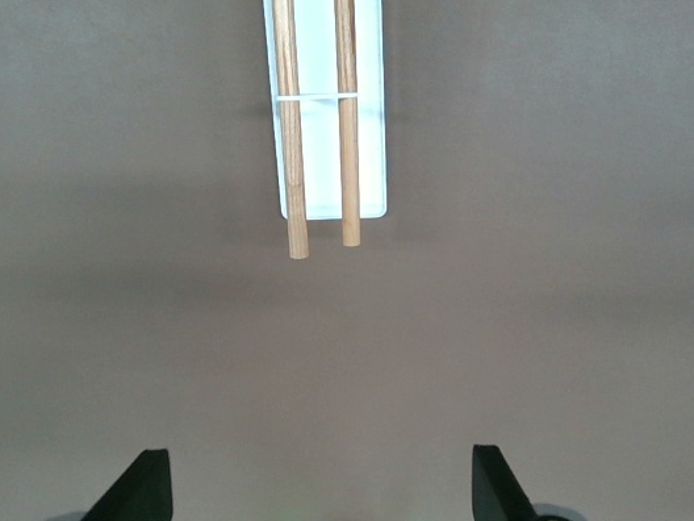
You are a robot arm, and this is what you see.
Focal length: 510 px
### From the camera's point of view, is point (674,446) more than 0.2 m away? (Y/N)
Y

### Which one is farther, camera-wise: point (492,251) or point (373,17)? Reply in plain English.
That's point (492,251).

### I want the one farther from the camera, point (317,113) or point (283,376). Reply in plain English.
The more distant is point (283,376).

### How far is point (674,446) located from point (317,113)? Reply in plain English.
I'd say 0.553 m.

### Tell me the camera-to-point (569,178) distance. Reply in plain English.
Approximately 0.496 m.

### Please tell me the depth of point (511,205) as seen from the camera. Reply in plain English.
Close to 0.507 m.

